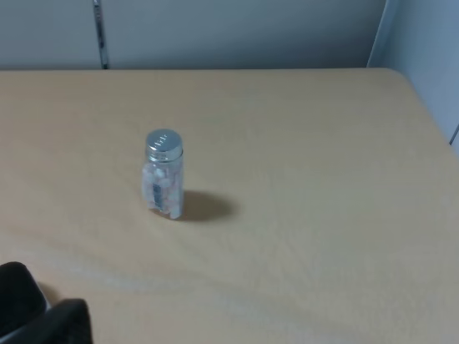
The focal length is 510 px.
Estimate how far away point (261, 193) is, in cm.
52.5
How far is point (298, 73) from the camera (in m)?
0.687
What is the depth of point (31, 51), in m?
0.646
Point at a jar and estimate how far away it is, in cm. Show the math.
Pixel: (163, 150)
Edge pixels: (142, 174), (182, 174)
Size in pixels = 182 - 142 = 40 px
Physical size ≈ 3.6 cm
Depth = focal length · physical size / size in pixels = 510 · 3.6 / 40 = 45.9 cm
